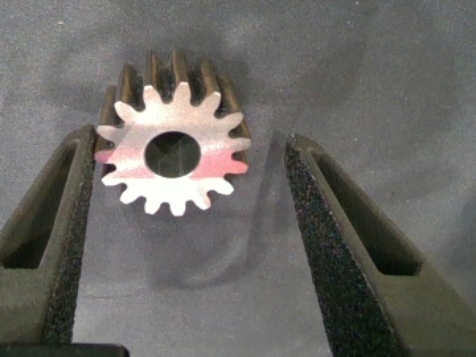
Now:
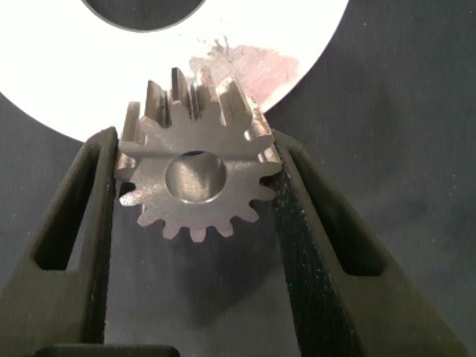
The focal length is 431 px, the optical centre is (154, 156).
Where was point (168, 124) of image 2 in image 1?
moved
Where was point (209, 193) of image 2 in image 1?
moved
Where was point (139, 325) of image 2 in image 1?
[401, 190]
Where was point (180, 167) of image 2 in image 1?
moved
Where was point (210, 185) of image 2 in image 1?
moved
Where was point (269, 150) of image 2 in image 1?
on the gripper
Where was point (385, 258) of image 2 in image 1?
on the gripper
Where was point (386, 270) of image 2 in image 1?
on the gripper
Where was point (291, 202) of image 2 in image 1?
on the gripper
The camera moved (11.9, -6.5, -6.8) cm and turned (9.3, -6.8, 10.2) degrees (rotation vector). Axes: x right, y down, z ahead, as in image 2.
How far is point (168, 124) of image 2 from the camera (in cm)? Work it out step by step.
Same point in image 1: it moved, so can't triangulate
Depth ≈ 10.3 cm
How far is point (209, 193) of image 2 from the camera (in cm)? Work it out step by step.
Same point in image 1: it moved, so can't triangulate
Depth ≈ 11.2 cm
